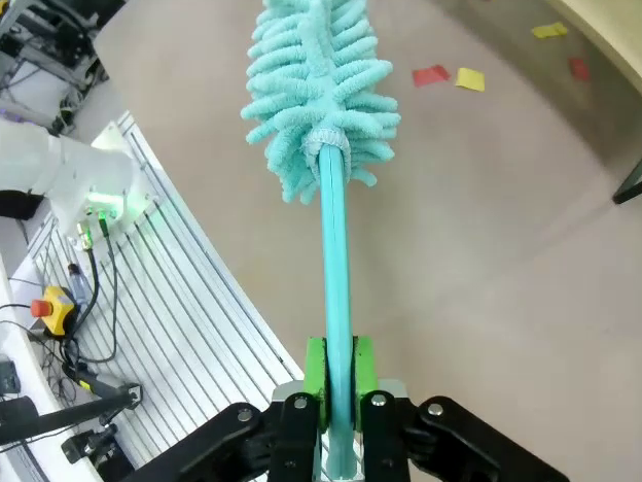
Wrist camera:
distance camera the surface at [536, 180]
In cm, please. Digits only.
34.1
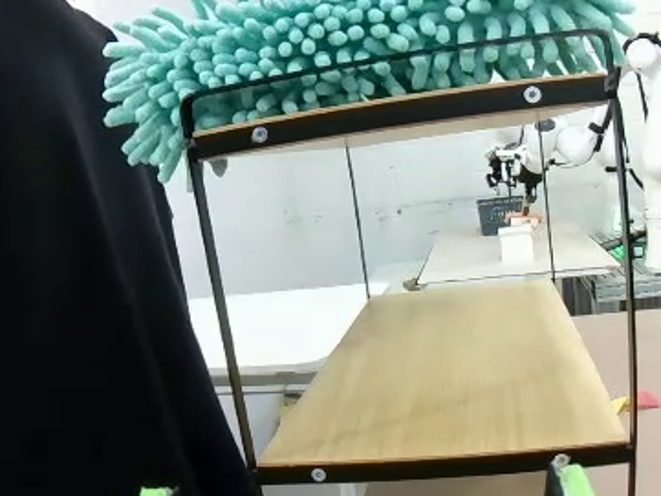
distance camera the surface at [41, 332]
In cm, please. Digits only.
44.6
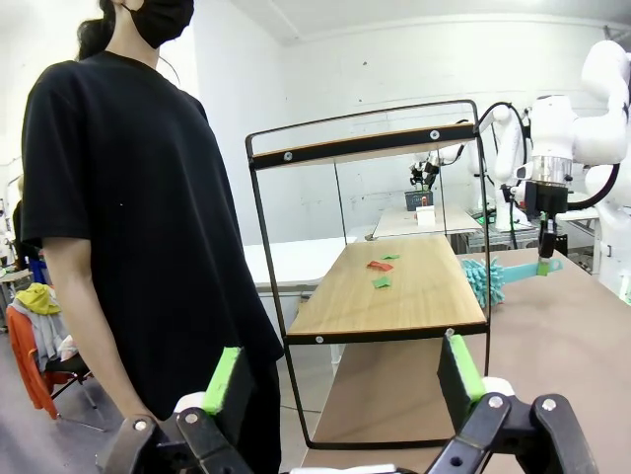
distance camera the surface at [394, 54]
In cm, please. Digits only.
300.1
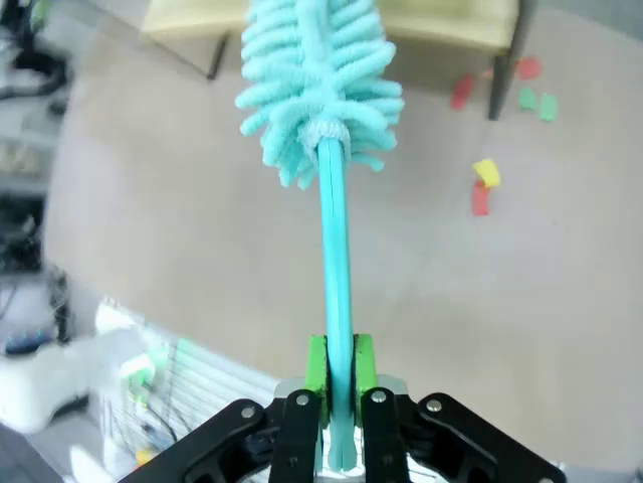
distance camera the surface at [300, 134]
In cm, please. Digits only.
14.3
